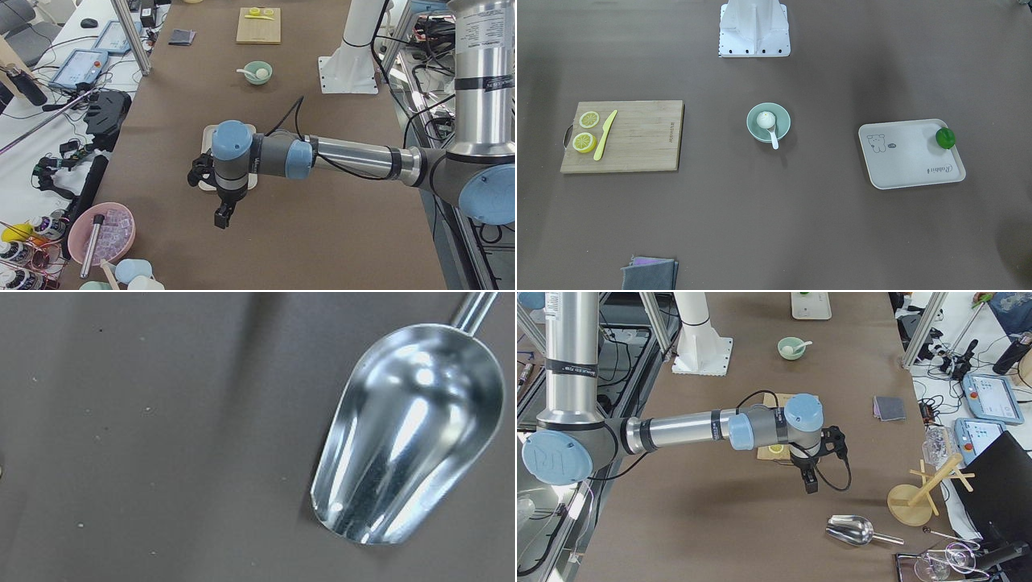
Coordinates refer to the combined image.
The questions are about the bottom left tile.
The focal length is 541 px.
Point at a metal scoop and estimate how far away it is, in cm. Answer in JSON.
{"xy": [410, 435], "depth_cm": 36.0}
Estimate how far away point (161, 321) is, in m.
0.394
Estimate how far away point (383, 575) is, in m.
0.373
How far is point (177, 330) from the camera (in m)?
0.393
